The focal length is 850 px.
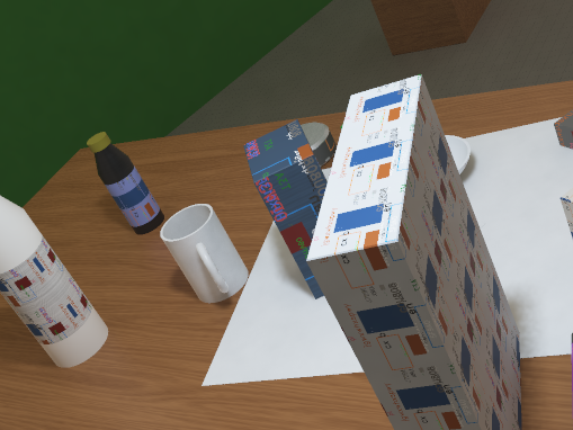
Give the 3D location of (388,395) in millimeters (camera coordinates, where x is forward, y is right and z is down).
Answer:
(541, 65, 115)

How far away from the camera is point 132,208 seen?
3.820 ft

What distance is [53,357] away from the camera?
3.257 feet

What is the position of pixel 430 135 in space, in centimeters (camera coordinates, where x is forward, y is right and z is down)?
(59.8, 10.0, -5.5)

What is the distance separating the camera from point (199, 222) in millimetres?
992

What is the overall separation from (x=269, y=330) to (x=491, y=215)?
261mm

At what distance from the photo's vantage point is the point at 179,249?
0.94 m

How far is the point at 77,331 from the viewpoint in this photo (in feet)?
3.20

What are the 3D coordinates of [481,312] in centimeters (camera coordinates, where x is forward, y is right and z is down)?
(62.1, 14.1, 7.1)

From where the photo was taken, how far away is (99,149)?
1.12 m

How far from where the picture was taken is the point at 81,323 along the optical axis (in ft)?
3.21

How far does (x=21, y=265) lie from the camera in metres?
0.92

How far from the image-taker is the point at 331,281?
49.2 cm
